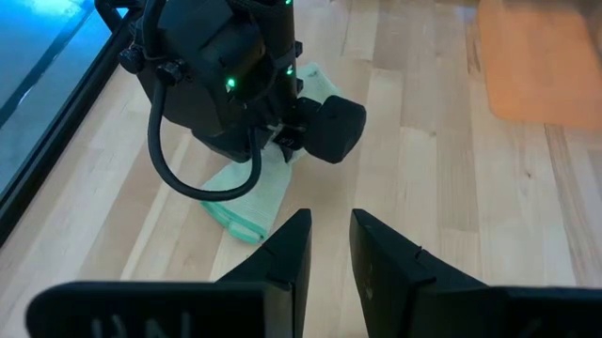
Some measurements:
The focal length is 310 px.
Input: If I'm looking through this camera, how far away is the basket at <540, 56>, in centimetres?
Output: Roughly 45.3 centimetres
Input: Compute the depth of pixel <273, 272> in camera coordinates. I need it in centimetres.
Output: Roughly 6.2 centimetres
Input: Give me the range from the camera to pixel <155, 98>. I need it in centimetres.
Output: Roughly 18.8 centimetres
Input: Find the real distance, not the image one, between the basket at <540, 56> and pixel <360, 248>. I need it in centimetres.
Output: Roughly 53.6 centimetres
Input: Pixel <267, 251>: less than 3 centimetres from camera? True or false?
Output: False
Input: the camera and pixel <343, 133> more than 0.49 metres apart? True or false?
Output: False
